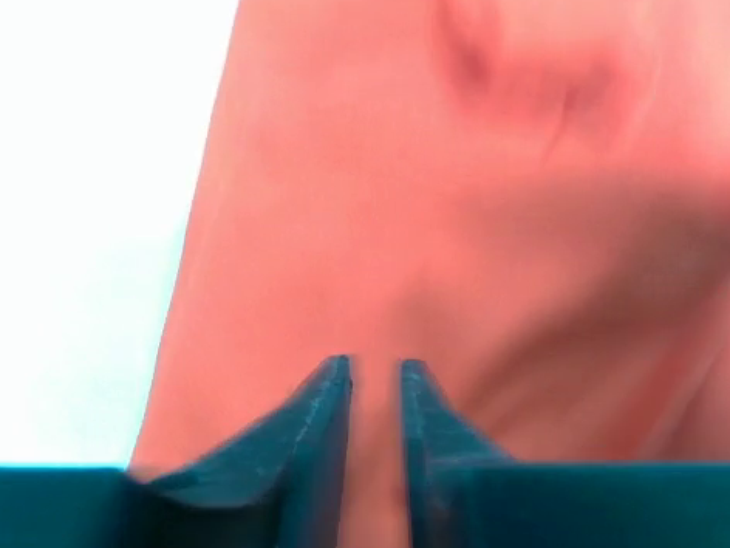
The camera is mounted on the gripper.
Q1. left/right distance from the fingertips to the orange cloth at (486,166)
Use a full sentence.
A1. For the fingers to line up with the orange cloth at (486,166), the hand should shift 3.7 cm right.

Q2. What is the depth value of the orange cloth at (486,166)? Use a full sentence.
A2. The estimated depth of the orange cloth at (486,166) from the camera is 21.9 cm.

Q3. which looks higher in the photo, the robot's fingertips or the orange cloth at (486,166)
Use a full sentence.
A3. The orange cloth at (486,166) is higher in the photo.

